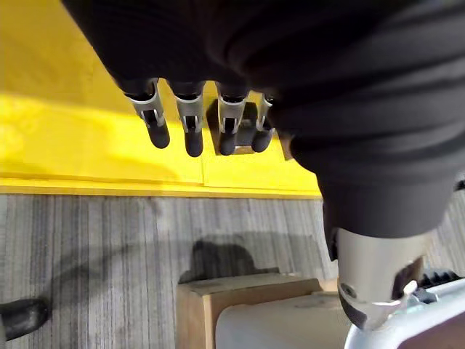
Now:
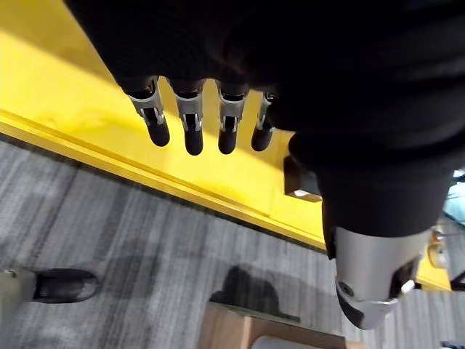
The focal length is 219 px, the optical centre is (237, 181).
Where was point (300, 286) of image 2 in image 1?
[272, 238]
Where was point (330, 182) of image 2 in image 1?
on the gripper
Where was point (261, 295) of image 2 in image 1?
[233, 260]
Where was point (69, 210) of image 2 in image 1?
out of view
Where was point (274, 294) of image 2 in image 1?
[246, 254]
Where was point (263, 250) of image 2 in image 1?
[225, 215]
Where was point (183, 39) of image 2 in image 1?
on the gripper
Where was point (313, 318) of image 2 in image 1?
[292, 264]
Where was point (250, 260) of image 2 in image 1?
[213, 230]
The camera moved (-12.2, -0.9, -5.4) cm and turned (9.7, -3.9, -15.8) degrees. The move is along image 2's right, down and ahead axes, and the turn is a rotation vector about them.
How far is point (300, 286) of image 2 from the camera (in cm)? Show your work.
In image 1: (272, 238)
Lens distortion: small
Corrected for the turn = (272, 238) rotated by (-9.7, 3.9, 15.8) degrees = (267, 291)
Shift in x = 267 - 300 = -33 px
Pixels from centre = 267 - 237 = 30 px
Depth = (focal length * move right - pixels from centre * move ahead) / shift = (219 * (-12.2) - 30 * (-5.4)) / (-33) = (-2671.8 - (-162)) / (-33) = -2509.8 / (-33) = 76.1 cm
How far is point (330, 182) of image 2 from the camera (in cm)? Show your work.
In image 1: it moves with the camera, so can't triangulate
Depth by eye ~ 7.1 cm
